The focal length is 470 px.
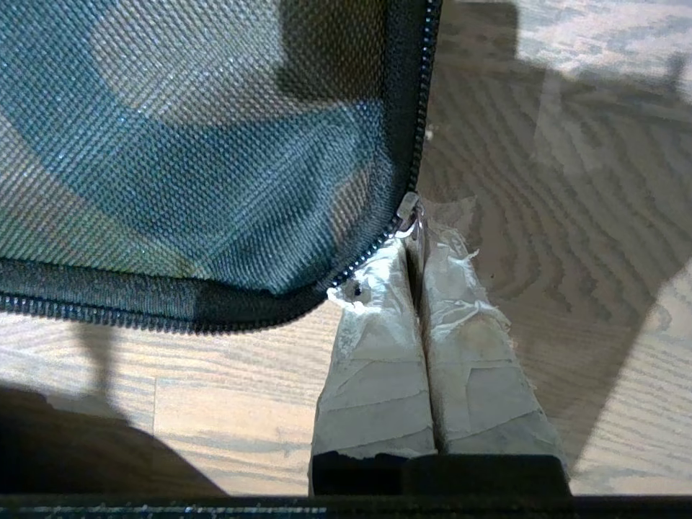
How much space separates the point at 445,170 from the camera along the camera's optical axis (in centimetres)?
28.7

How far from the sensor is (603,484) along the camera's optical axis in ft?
1.34

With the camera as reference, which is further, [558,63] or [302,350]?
[302,350]

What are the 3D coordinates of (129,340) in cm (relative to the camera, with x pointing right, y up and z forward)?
(-16.3, -6.1, 35.5)

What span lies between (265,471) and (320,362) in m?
0.13

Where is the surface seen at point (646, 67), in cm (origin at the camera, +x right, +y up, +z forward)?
(17.3, 11.1, 25.6)

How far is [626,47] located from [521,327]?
19.2cm

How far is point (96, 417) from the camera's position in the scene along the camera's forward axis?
1.266ft

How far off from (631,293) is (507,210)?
0.12 metres

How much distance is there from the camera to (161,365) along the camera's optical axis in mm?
364

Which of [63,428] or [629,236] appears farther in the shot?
[63,428]

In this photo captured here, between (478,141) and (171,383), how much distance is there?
293 millimetres

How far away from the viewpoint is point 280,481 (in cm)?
41.9

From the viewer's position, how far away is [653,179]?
0.28 m

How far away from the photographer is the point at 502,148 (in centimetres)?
27.8

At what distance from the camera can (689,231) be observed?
292mm

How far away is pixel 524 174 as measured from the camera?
284mm

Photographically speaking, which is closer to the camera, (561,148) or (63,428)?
(561,148)

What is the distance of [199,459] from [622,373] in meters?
0.36

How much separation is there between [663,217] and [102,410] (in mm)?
441

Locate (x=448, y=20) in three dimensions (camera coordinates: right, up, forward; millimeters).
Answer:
(56, 131, 249)
